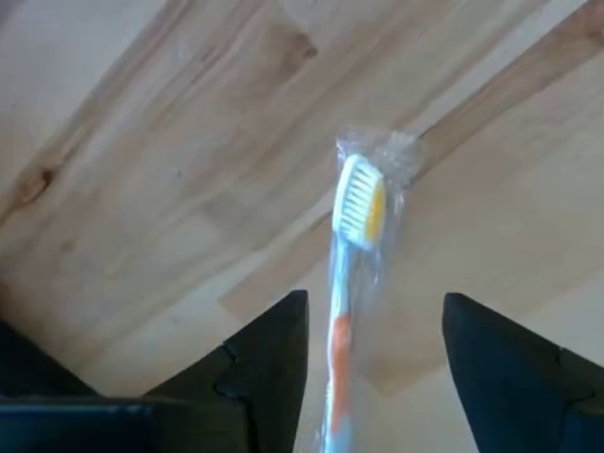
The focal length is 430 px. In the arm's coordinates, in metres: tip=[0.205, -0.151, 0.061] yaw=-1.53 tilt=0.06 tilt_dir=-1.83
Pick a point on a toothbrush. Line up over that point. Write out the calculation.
Toothbrush: at (362, 191)
Where the gripper would land: (353, 240)
Gap right in the image ≈ 0.003 m
Gap up in the image ≈ 0.019 m
Image right, in the arm's axes = (cos(yaw), sin(yaw)) = (cos(-1.53), sin(-1.53)) = (0.041, -0.999)
Image up, in the arm's axes = (-sin(yaw), cos(yaw)) = (0.999, 0.041)
Move = gap right · image right + gap up · image up = 0.003 · (0.041, -0.999) + 0.019 · (0.999, 0.041) = (0.019, -0.002) m
Goal = tip + move = (0.205, -0.151) + (0.019, -0.002) = (0.224, -0.153) m
Length of the move = √(0.019² + (-0.002)²) = 0.019 m
Lined up to begin with (within 0.02 m)? 0.019 < 0.02, so yes
